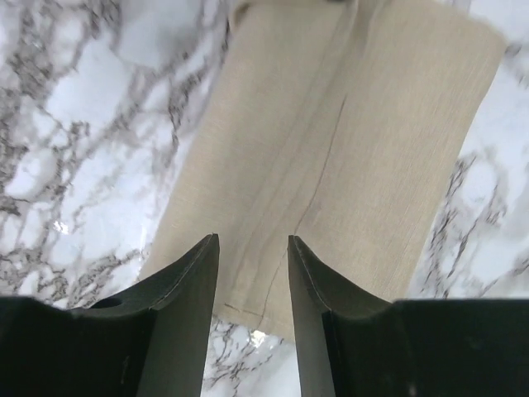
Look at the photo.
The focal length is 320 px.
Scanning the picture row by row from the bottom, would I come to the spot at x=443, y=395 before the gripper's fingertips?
Yes

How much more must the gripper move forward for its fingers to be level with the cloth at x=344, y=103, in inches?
4.4 inches

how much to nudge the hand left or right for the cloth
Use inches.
Right by 2.3 inches

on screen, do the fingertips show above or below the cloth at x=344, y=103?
Below

